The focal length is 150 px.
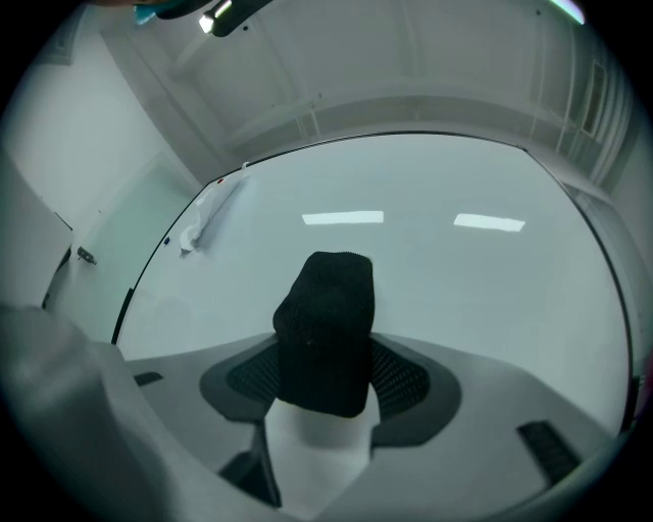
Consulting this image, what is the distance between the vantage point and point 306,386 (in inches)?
2.99

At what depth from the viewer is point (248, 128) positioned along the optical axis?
1.67m

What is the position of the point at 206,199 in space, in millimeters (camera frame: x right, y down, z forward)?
(-222, -113, 234)

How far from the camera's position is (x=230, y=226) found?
0.27m

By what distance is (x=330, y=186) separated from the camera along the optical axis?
238mm

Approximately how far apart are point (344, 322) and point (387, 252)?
86 millimetres

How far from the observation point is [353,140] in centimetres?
33.9

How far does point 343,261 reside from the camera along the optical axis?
108 millimetres

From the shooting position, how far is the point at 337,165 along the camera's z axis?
275 mm

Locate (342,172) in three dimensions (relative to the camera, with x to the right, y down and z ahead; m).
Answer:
(0.030, -0.156, 0.252)

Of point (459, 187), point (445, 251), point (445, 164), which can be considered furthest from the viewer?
point (445, 164)

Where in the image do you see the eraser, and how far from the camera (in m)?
(330,305), 0.092 m

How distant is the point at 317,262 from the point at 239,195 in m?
0.35

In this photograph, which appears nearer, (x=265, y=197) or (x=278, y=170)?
(x=265, y=197)

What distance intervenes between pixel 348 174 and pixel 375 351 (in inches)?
10.14

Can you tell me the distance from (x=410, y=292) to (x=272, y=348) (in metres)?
0.11

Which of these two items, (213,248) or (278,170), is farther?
(278,170)

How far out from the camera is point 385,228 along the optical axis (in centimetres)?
15.8
